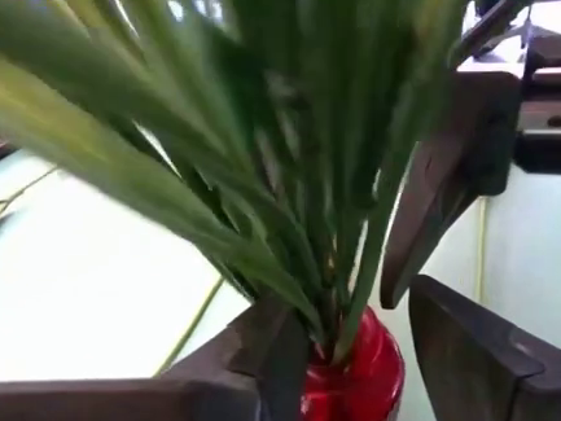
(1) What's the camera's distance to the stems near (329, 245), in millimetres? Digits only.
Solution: 88
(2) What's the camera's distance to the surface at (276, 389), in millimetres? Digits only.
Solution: 66
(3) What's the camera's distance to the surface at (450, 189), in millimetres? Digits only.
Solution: 131
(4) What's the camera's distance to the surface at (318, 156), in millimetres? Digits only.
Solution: 77
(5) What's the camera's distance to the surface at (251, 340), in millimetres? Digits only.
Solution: 70
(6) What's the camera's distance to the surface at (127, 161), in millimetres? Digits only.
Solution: 64
